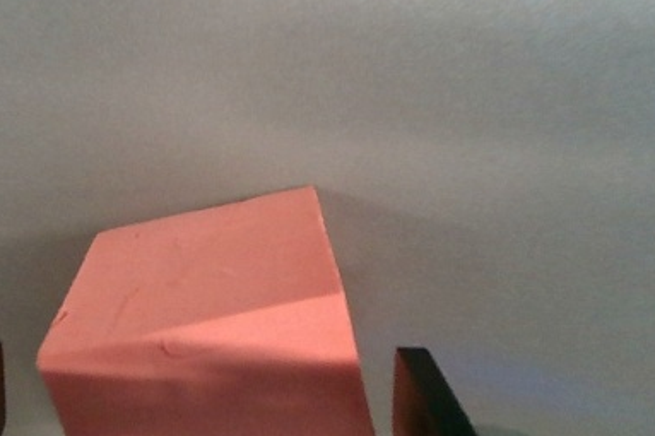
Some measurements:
How far away from the fingertips is the orange block at pixel (199, 370)?
A. 4.0 cm B. 6.1 cm C. 2.6 cm
=> A
